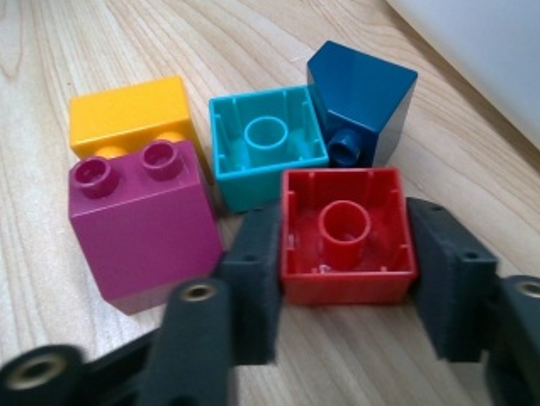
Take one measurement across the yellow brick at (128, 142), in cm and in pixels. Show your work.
True span: about 3.1 cm
Opposite edges: (77, 154), (192, 129)
Span in pixels = sqrt((192 - 77)^2 + (154 - 129)^2) = 118 px
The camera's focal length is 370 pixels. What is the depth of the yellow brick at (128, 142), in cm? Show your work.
Distance from the camera = focal length * true span / span in pixels = 370 * 3.1 / 118 = 9.7 cm
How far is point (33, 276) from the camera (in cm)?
10.9
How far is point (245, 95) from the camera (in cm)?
11.5
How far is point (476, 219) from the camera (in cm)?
11.9
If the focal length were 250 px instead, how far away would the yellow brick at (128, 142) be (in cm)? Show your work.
Distance from the camera = focal length * true span / span in pixels = 250 * 3.1 / 118 = 6.6 cm
